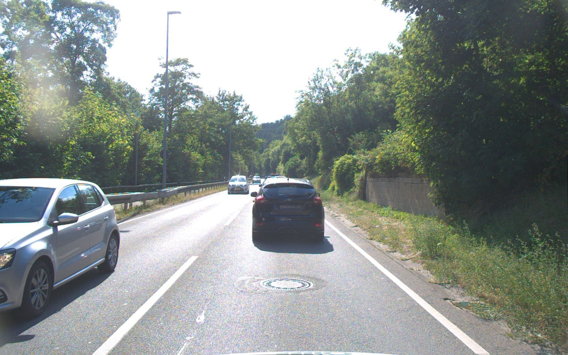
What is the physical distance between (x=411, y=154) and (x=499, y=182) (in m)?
3.38

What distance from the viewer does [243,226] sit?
14.8 m

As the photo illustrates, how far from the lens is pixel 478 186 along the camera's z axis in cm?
1139

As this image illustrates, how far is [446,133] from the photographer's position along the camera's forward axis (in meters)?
12.3

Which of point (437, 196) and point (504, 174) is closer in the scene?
point (504, 174)

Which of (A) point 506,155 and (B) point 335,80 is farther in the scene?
(B) point 335,80

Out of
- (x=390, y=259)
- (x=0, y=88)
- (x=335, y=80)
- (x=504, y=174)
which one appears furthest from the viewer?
(x=335, y=80)

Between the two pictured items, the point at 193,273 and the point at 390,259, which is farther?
the point at 390,259

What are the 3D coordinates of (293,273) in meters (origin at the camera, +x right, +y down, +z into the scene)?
(0.07, 1.49, 7.57)

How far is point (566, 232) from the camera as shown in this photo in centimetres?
808

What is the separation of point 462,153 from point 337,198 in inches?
672

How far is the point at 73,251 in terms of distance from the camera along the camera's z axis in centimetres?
685

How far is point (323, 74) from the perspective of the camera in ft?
171

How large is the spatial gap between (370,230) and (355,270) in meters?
5.68

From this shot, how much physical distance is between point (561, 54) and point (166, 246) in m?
9.91

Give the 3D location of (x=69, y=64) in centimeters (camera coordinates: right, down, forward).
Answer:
(-1819, -867, 3957)

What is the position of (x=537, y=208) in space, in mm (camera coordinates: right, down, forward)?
(4969, 650, 9545)

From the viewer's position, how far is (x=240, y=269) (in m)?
7.97

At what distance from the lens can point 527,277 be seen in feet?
18.5

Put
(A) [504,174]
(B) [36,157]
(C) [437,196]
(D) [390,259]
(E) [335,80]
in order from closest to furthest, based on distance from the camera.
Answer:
(D) [390,259], (A) [504,174], (C) [437,196], (B) [36,157], (E) [335,80]

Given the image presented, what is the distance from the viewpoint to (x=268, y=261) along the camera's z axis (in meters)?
8.65

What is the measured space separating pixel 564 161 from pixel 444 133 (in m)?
2.76

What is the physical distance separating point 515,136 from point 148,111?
155 feet
